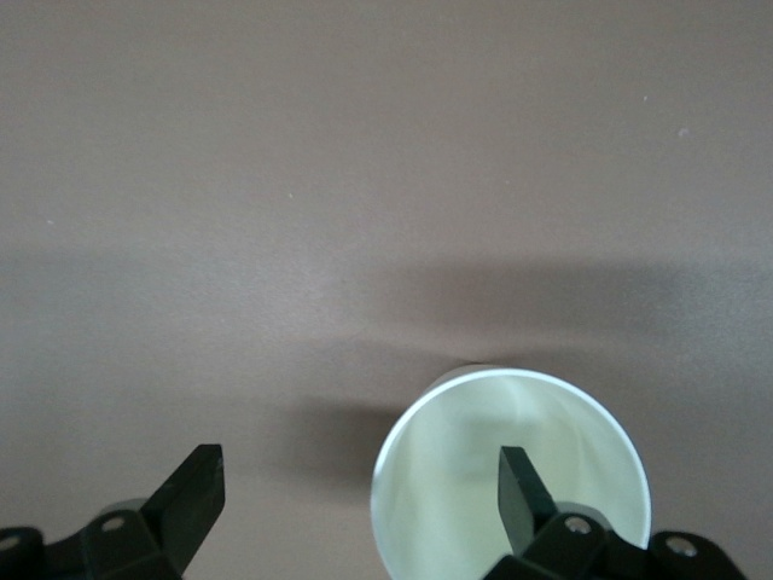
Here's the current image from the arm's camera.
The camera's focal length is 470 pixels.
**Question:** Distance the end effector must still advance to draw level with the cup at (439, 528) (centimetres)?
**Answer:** 1.5 centimetres

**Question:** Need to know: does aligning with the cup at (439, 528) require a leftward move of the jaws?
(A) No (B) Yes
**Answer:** A

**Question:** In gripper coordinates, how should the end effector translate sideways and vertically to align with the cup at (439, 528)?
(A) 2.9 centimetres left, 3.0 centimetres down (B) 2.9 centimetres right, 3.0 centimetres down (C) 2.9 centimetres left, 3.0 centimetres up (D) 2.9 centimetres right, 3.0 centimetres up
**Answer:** B

